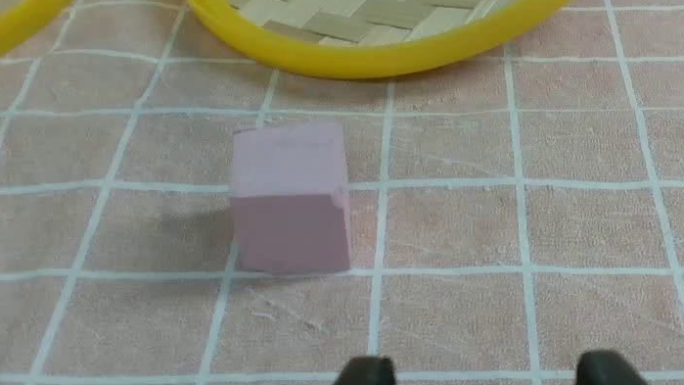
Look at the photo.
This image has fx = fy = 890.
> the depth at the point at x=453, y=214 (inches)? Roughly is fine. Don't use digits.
twelve inches
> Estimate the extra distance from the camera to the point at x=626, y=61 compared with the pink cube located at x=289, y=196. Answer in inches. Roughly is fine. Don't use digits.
four inches
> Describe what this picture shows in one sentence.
A pink block sits on a pinkish-beige cloth with a pale grid pattern, near a yellow-rimmed woven item at the top, with two dark gripper tips at the bottom edge.
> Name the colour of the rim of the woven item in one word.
Yellow
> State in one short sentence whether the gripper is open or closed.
The gripper is open.
